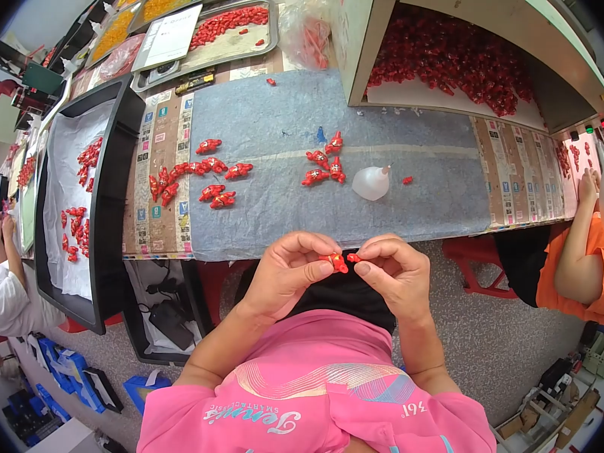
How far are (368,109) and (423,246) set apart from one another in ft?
2.920

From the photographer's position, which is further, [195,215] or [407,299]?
[195,215]

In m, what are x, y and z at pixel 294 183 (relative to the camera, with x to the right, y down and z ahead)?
(-0.010, -0.061, 0.328)

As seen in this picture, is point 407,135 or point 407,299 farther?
point 407,135

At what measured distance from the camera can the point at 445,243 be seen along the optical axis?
3.264ft

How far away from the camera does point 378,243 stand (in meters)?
0.236

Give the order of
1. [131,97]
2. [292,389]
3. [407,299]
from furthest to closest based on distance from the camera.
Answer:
[131,97] → [407,299] → [292,389]

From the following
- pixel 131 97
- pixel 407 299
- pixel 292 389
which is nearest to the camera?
pixel 292 389

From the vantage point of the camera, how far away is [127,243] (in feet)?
1.107

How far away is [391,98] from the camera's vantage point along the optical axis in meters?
0.317

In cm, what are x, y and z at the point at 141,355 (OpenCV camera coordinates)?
(-51.9, 41.5, 53.2)

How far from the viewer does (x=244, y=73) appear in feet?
1.096

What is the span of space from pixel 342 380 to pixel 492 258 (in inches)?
30.62

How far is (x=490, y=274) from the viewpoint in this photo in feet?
3.211

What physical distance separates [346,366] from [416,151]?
32.3 cm

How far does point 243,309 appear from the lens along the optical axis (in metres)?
0.264

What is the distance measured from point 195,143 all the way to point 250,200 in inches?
5.51

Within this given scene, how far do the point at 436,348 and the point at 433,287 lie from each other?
2.749 ft

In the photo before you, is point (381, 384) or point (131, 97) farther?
point (131, 97)

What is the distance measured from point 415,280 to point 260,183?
0.243 m

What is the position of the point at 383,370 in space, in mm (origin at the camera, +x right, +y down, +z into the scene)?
(103, 181, 238)

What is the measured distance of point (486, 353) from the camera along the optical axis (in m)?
0.966

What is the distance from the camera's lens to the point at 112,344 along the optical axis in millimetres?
1095
